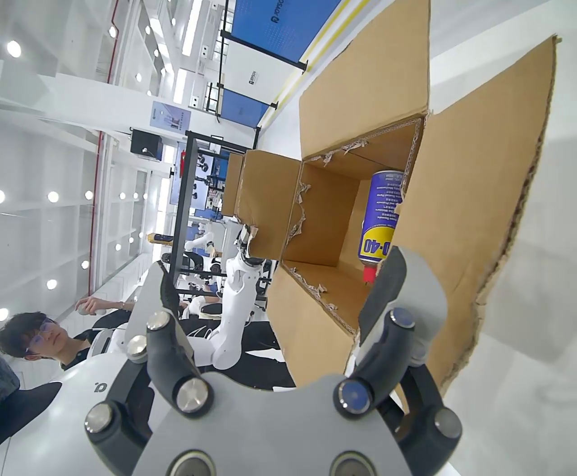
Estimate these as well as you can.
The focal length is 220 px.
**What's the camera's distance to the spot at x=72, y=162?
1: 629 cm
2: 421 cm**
2

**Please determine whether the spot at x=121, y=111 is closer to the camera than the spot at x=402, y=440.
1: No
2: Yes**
1

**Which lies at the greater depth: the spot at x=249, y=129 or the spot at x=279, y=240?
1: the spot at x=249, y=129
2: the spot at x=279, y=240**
1

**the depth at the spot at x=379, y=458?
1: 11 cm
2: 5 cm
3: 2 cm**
2

